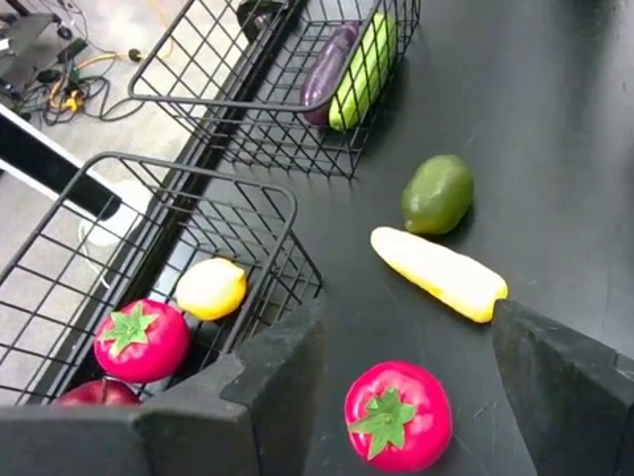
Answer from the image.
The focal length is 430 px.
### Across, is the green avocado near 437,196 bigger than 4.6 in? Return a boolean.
false

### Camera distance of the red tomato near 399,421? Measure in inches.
It's 10.0 in away.

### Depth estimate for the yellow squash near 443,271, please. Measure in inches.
12.6 in from the camera.

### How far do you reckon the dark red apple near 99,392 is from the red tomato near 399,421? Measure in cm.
My estimate is 24.6 cm.

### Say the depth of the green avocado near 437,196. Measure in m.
0.342 m or so.

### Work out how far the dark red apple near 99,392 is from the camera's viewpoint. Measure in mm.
Approximately 335 mm.

